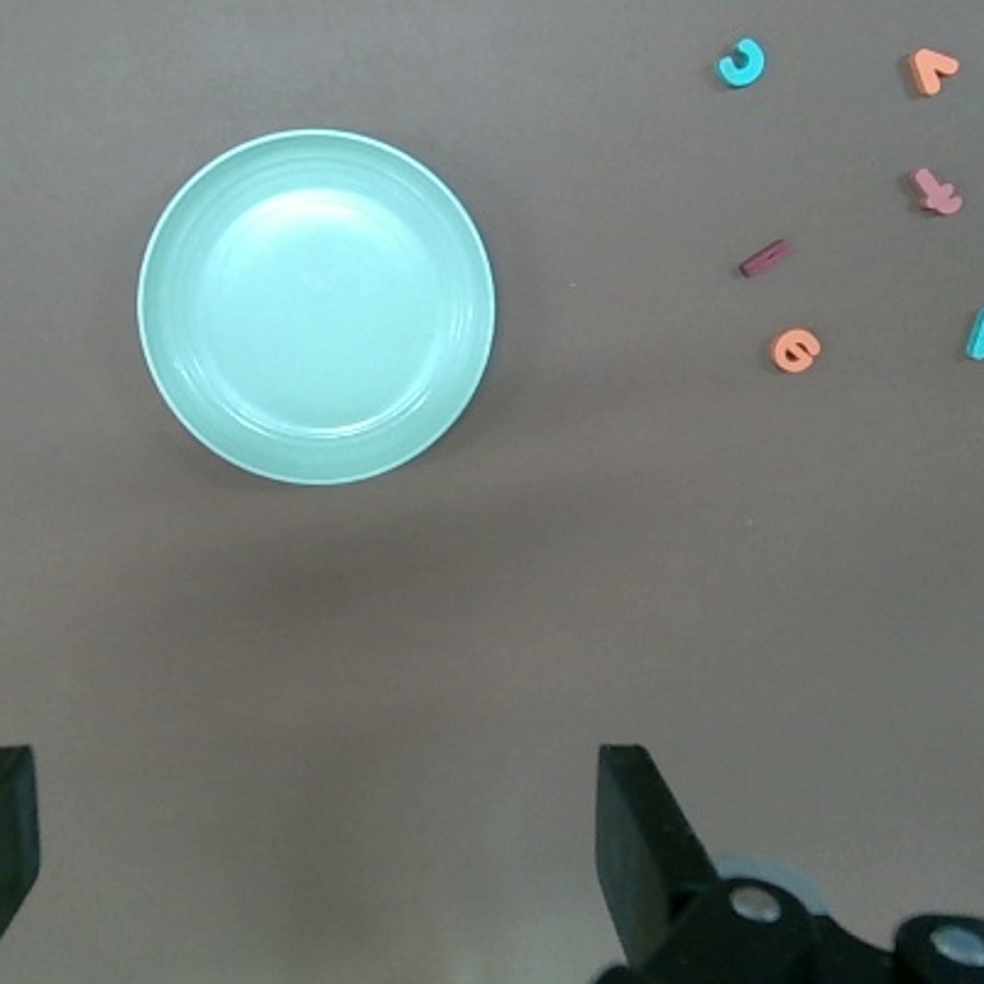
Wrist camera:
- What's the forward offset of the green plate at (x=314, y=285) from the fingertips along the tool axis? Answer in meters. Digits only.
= 0.388
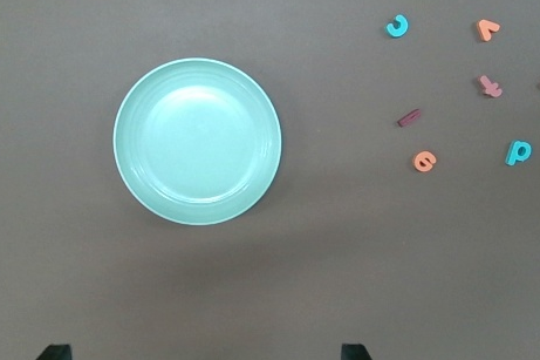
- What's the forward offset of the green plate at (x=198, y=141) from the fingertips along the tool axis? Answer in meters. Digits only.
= 0.397
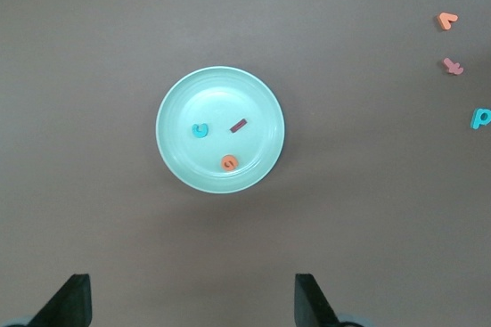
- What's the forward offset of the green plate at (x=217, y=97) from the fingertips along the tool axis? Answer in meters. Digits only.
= 0.388
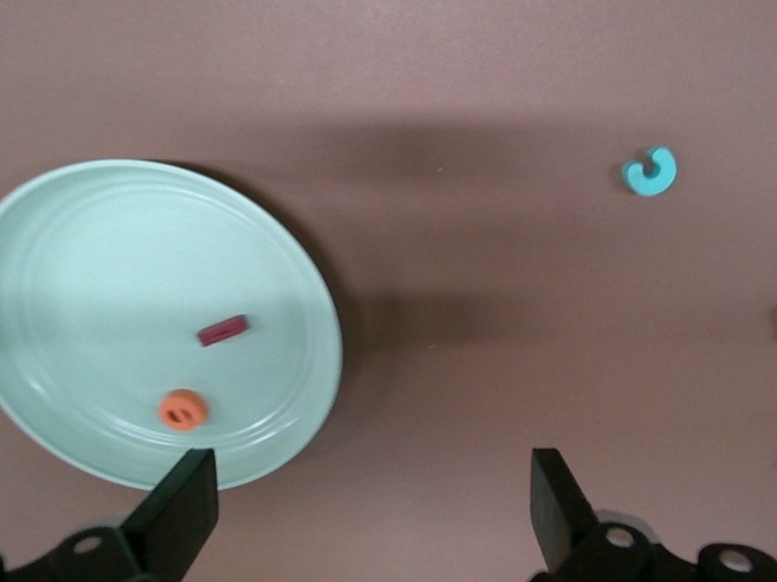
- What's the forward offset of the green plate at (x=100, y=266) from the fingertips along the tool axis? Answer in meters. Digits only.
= 0.127
